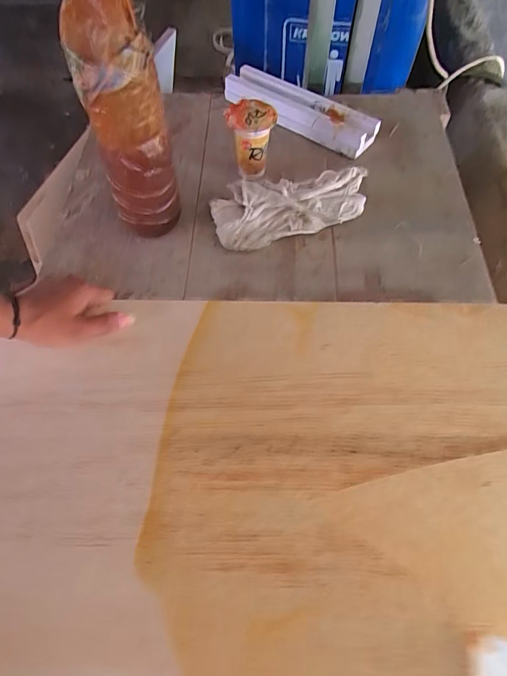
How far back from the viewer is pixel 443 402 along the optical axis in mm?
443

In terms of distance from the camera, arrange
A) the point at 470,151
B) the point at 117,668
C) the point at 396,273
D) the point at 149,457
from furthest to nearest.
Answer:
the point at 470,151, the point at 396,273, the point at 149,457, the point at 117,668

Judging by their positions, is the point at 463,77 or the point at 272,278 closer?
the point at 272,278

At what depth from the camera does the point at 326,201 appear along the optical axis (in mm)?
616

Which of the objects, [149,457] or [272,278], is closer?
[149,457]

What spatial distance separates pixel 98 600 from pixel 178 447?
0.140 metres

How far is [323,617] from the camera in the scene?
349 millimetres

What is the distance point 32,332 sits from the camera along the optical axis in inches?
18.21

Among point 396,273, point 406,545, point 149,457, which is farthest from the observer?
point 396,273

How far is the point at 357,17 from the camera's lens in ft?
2.522

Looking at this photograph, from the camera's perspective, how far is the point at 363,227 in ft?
2.062

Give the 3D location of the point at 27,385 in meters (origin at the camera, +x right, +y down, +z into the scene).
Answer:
(-0.236, 0.050, 0.453)

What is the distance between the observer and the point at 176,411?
1.450 feet

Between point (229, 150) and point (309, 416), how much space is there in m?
0.491

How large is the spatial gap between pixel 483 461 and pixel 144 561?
32.4 cm

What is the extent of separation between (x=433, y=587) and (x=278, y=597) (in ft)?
0.425

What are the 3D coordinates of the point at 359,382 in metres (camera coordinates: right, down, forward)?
(0.111, 0.047, 0.458)

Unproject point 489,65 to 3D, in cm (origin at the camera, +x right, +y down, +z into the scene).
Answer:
(65.6, -75.8, 120.8)

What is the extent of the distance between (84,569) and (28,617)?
2.05 inches

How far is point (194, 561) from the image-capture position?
1.224 ft

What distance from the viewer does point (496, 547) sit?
0.375 meters

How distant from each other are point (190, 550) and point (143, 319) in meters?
0.246

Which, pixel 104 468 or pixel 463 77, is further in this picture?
pixel 463 77
